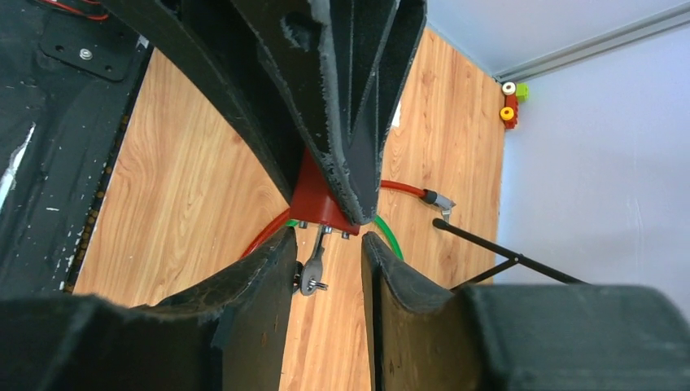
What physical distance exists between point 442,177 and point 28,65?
59.5 cm

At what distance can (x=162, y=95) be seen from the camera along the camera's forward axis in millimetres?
385

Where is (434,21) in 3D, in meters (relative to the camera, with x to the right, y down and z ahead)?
(0.194, -0.356, 0.720)

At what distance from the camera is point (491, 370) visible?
0.098 feet

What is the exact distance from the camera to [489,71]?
2.763 ft

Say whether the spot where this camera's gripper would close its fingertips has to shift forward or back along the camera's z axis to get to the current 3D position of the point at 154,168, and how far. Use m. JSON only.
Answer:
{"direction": "forward", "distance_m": 0.226}

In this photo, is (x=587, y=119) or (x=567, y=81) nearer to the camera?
(x=587, y=119)

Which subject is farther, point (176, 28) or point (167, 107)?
point (167, 107)

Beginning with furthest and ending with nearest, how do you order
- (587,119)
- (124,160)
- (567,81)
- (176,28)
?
(567,81) > (587,119) > (124,160) > (176,28)

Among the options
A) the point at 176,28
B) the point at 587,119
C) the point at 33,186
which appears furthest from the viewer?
the point at 587,119

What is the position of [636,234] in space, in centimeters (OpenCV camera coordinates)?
(49.9, 6.9, 58.3)

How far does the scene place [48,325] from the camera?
1.26 inches

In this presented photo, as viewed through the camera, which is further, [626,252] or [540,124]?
[540,124]

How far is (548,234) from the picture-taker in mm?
692

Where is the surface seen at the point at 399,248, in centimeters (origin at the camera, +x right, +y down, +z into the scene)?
(9.6, 9.0, 57.6)

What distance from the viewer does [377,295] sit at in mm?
83

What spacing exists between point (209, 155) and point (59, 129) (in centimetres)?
14.0

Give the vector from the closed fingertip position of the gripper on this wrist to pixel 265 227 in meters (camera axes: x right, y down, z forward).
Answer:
(-0.090, 0.025, 0.292)

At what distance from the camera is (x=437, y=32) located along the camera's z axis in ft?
2.419

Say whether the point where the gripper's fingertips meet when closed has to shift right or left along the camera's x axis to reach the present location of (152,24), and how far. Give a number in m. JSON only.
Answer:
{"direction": "left", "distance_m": 0.038}

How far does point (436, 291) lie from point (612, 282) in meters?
0.685

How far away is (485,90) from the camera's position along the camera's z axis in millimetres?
774

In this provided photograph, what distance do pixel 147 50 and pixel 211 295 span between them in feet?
1.301

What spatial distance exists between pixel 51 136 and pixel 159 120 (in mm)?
95

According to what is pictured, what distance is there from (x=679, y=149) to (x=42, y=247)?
2.875 ft

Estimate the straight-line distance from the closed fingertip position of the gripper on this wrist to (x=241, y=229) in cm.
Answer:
30.1

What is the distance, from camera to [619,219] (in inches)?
23.84
